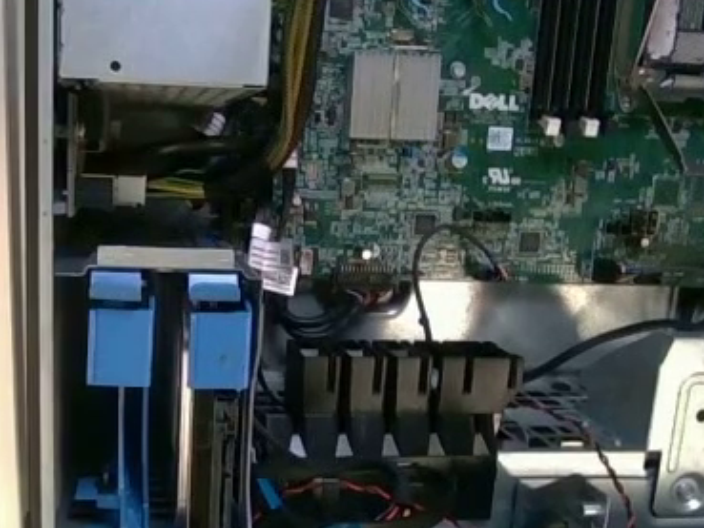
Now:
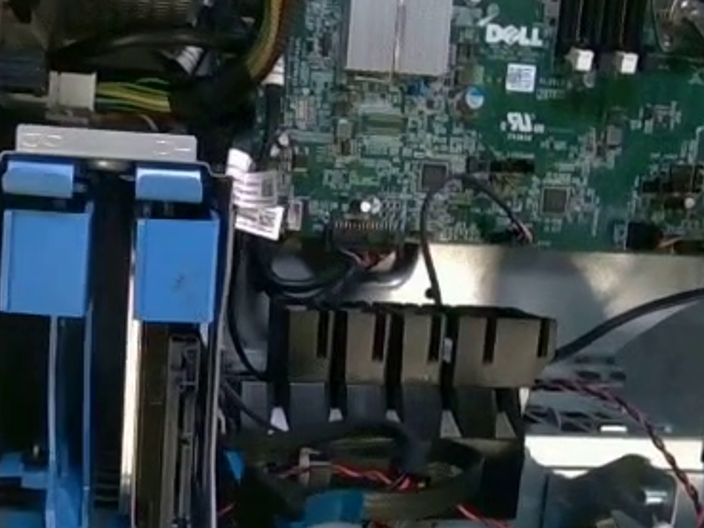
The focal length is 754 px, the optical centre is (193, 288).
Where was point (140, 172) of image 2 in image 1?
[191, 278]
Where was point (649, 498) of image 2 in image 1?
[587, 510]
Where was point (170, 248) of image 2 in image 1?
[215, 334]
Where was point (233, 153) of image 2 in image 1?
[256, 227]
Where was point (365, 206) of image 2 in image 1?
[366, 254]
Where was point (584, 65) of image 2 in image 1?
[553, 131]
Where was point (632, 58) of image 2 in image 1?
[594, 123]
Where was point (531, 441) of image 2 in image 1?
[502, 457]
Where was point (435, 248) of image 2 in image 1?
[427, 285]
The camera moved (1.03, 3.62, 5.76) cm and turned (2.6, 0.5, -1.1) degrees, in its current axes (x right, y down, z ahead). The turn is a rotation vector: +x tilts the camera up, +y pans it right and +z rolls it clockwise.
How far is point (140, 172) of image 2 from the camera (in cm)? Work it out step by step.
In image 1: (191, 278)
Lens distortion: small
Without the rotation = (191, 278) rotated by (-2.6, -0.5, 1.1) degrees = (184, 312)
Shift in y = 312 - 172 = 140 px
Pixels from centre = 312 - 288 = 24 px
Depth = (focal length · move down - pixels from centre · move ahead) / shift = (754 · 3.62 - 24 · 5.76) / 140 = (2729.48 - 138.24) / 140 = 2591.24 / 140 = 18.5 cm
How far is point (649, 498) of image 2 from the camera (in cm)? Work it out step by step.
In image 1: (587, 510)
Lens distortion: small
Without the rotation = (587, 510) rotated by (-2.6, -0.5, 1.1) degrees = (580, 554)
Shift in x = 580 - 649 = -69 px
Pixels from centre = 580 - 193 = 387 px
Depth = (focal length · move right - pixels from centre · move ahead) / shift = (754 · 1.03 - 387 · 5.76) / (-69) = (776.62 - 2229.12) / (-69) = -1452.5 / (-69) = 21.1 cm
